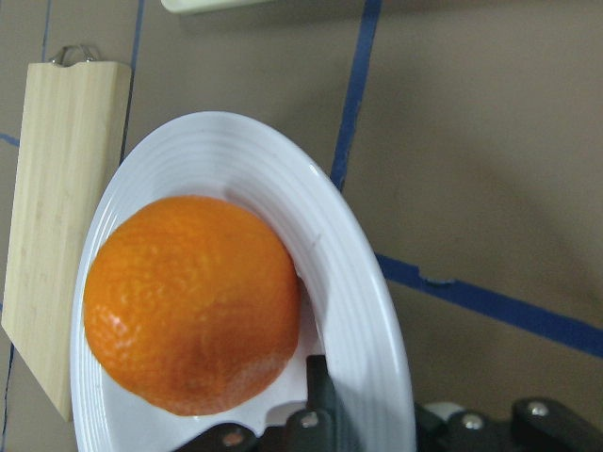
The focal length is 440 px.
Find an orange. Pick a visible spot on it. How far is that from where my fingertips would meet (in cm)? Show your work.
Where the fingertips would meet: at (335, 383), depth: about 16.0 cm
Orange: at (191, 292), depth: about 13.0 cm
Forward = object depth - fingertip depth = 13.0 - 16.0 = -3.0 cm
Right of the fingertips: about -4.5 cm
Down from the fingertips: about -3.8 cm
Distance = sqrt(forward^2 + right^2 + down^2) = sqrt((-3.0)^2 + (-4.5)^2 + (-3.8)^2) = 6.6 cm
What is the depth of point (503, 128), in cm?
17.1
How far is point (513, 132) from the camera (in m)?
0.169
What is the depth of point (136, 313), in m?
0.129
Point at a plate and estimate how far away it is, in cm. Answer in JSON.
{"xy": [227, 155], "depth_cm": 16.2}
